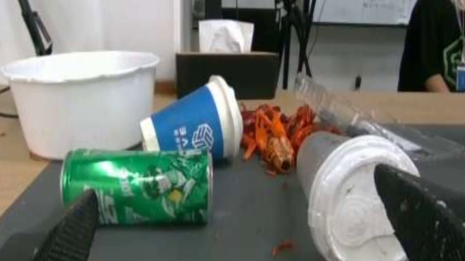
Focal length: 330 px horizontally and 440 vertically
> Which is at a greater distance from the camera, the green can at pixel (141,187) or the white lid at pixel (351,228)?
The green can
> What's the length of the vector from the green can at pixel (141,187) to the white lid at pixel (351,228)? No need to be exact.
7 inches
